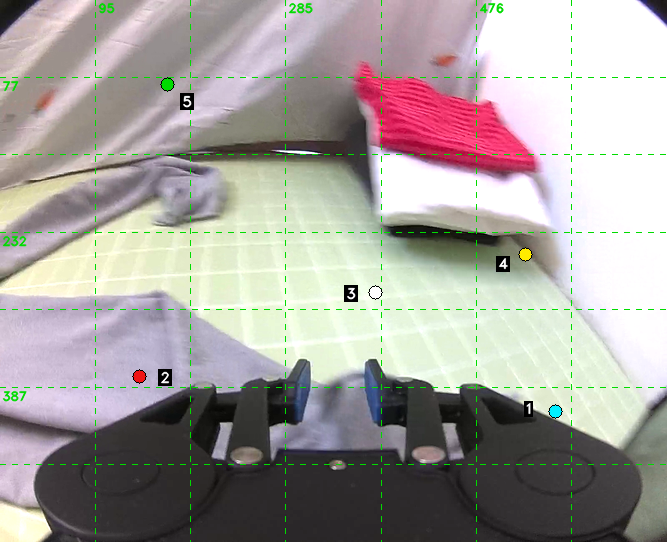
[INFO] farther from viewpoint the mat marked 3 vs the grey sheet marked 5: grey sheet
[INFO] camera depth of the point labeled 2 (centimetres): 18.5
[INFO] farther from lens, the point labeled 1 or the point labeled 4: point labeled 4
